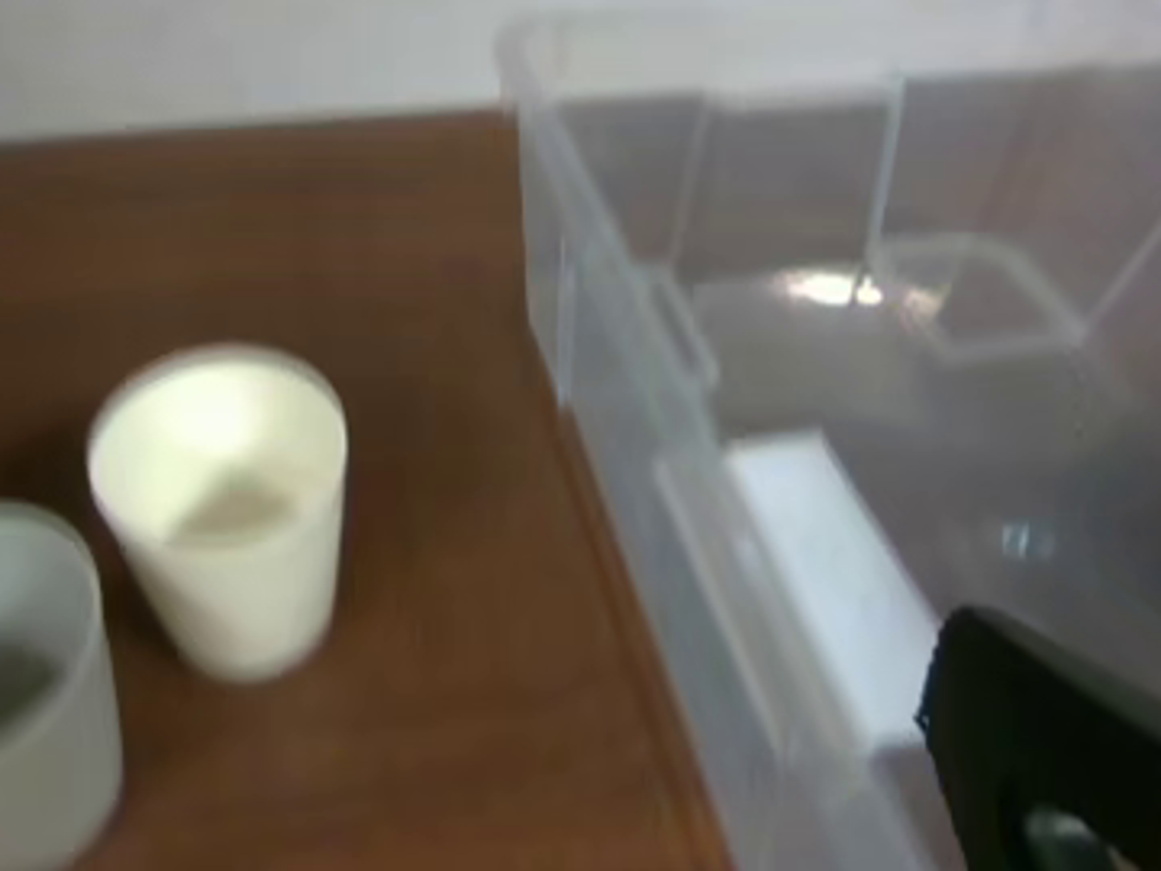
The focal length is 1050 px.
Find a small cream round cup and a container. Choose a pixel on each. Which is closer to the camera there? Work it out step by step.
Small cream round cup: at (217, 453), depth ≈ 35.7 cm
Container: at (998, 275), depth ≈ 50.2 cm
Compare the depths: 35.7 < 50.2
Answer: small cream round cup
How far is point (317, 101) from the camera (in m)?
0.624
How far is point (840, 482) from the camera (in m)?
0.406
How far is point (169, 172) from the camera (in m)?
0.582
